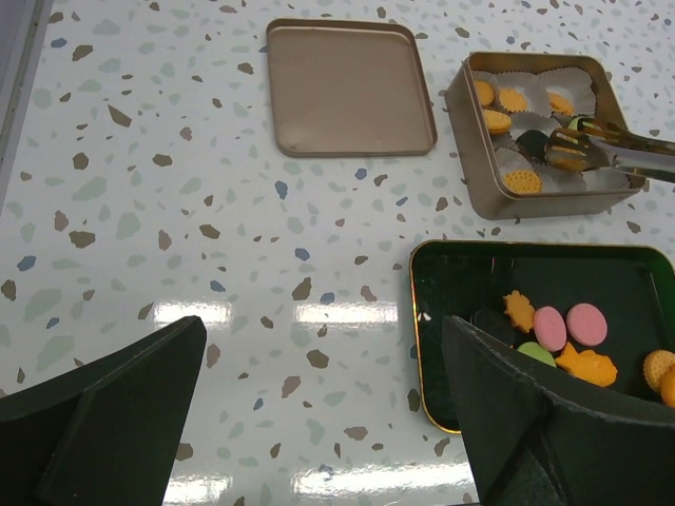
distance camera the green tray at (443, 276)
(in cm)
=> The camera is 42.5 centimeters from the green tray at (443, 276).
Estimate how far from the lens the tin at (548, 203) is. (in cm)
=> The tin at (548, 203) sits about 43.6 centimeters away.
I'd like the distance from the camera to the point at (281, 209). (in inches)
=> I'd say 16.5 inches.
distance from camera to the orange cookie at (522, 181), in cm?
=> Somewhere near 45.1 centimeters.
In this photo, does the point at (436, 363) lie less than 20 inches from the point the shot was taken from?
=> Yes.
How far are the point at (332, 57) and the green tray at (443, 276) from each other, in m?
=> The distance is about 0.294 meters.
